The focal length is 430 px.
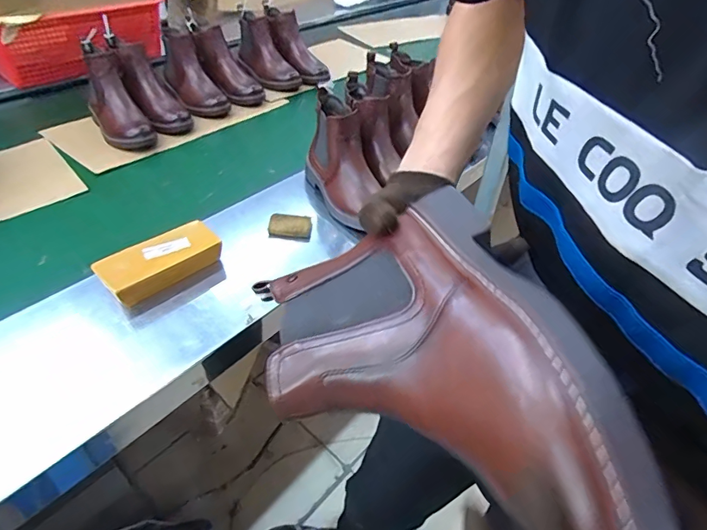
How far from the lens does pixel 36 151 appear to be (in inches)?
35.82

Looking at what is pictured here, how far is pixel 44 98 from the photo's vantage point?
3.535 ft

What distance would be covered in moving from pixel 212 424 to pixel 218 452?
2.90 inches

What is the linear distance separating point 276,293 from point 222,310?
0.959 ft

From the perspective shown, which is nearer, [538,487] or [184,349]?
[538,487]

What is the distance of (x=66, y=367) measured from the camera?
510mm

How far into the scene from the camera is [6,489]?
0.411 metres

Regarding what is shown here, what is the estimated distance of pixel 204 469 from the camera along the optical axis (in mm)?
1139

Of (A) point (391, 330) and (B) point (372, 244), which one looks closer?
(A) point (391, 330)

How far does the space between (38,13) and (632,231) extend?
4.046ft

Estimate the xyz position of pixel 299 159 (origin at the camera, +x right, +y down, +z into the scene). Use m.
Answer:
(-0.126, -0.243, 1.009)

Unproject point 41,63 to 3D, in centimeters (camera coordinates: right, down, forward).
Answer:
(-72.3, -46.6, 101.0)

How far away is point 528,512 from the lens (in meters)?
0.188

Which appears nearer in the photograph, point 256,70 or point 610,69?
point 610,69

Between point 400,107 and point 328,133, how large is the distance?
0.210 m

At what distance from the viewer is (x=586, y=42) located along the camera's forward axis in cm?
21.3

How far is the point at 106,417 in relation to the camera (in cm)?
46.8

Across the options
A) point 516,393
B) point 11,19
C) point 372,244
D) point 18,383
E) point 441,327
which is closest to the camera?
point 516,393

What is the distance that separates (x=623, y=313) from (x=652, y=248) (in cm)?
4.4

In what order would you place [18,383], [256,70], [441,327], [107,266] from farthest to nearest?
[256,70] > [107,266] > [18,383] > [441,327]

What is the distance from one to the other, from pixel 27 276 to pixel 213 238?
0.322 meters

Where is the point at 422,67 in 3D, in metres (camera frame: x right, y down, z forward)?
(0.142, -0.410, 0.904)

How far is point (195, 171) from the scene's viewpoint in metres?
0.878
